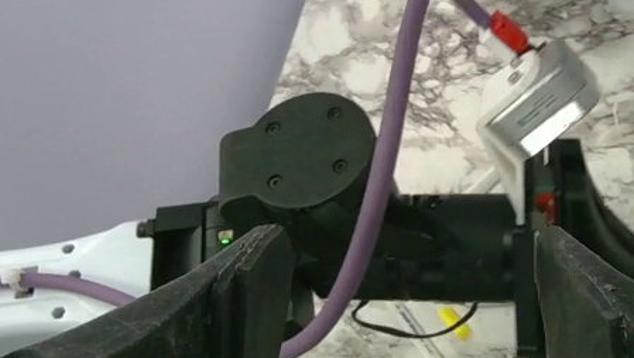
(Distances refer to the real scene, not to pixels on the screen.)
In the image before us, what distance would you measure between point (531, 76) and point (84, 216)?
699 mm

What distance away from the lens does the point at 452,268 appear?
28.8cm

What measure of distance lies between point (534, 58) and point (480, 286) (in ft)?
0.37

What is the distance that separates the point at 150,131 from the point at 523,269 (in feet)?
2.23

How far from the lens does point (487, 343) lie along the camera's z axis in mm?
477

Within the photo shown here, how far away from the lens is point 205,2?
0.89m

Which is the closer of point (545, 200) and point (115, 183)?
point (545, 200)

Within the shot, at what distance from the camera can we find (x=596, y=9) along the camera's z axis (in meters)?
0.49

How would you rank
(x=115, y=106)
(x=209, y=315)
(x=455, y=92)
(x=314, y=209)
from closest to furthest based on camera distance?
(x=209, y=315) → (x=314, y=209) → (x=455, y=92) → (x=115, y=106)

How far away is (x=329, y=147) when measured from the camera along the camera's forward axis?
0.25 m

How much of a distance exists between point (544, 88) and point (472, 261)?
94 millimetres

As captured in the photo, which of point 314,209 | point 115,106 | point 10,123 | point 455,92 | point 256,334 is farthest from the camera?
point 115,106

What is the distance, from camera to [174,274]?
0.32m

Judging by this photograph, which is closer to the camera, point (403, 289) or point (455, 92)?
point (403, 289)

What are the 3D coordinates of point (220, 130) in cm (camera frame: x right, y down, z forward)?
(-13.2, -7.0, 91.5)

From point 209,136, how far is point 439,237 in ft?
2.16

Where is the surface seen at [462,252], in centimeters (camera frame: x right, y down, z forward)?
(6.9, 3.5, 28.5)

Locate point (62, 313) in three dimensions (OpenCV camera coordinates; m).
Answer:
(-0.118, 0.064, 0.319)

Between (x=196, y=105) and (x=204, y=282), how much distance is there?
0.81m

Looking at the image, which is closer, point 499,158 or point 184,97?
point 499,158

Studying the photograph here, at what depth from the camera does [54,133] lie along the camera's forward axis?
79.7cm

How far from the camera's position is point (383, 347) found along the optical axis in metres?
0.57

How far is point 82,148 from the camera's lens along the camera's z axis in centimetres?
81.7
